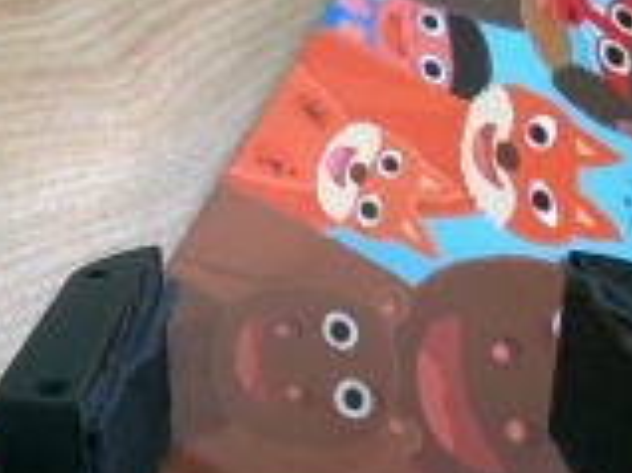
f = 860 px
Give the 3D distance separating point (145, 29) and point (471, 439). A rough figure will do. 9cm.
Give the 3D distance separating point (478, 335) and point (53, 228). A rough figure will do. 7cm.
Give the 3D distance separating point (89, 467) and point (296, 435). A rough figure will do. 5cm.
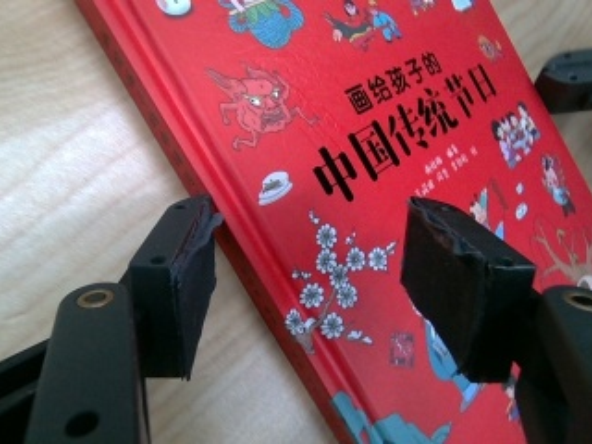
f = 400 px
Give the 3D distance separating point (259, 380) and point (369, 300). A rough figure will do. 4cm.
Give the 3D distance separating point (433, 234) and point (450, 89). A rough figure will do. 11cm.
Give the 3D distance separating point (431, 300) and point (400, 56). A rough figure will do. 10cm.
